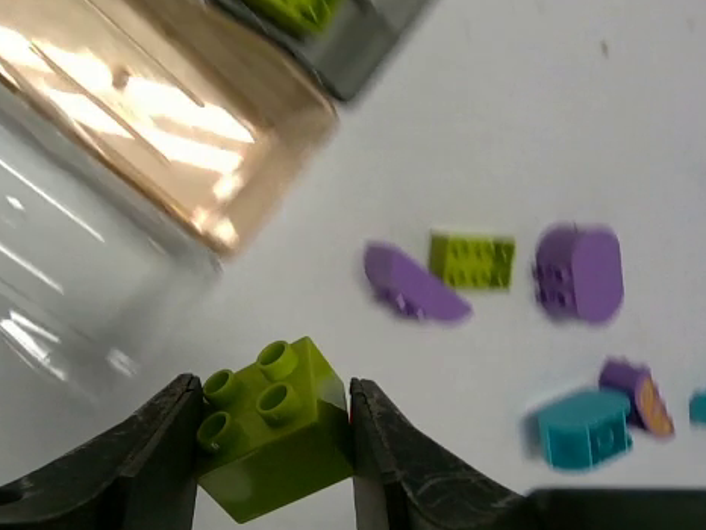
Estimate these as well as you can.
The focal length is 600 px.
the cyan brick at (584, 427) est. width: 5.7cm.
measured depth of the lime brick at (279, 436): 12.9cm.
